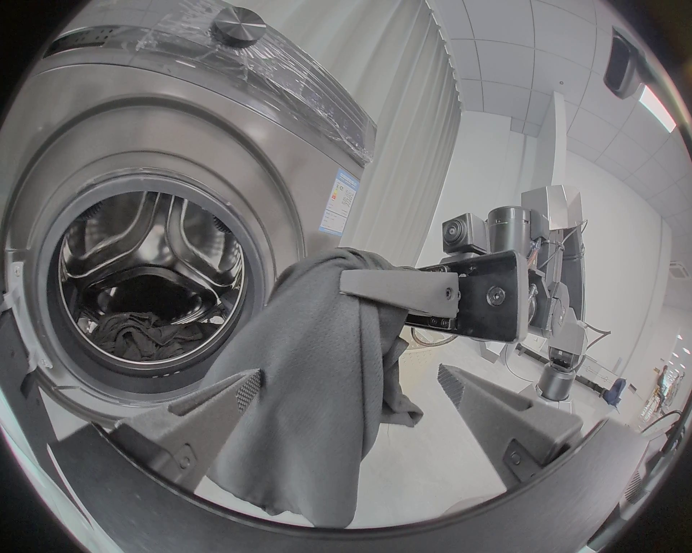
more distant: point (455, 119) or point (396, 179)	Point (455, 119).
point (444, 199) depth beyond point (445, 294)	2.08 metres.
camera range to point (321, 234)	0.31 metres.
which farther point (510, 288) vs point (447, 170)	Point (447, 170).
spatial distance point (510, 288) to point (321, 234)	0.28 metres.
